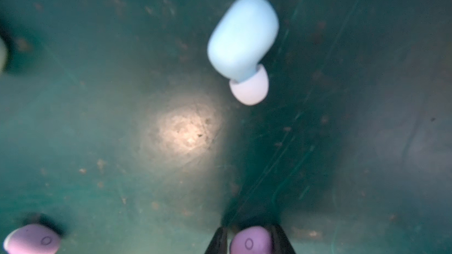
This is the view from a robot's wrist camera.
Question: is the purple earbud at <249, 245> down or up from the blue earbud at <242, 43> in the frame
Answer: down

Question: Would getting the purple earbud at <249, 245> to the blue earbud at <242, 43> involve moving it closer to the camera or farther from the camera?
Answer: closer

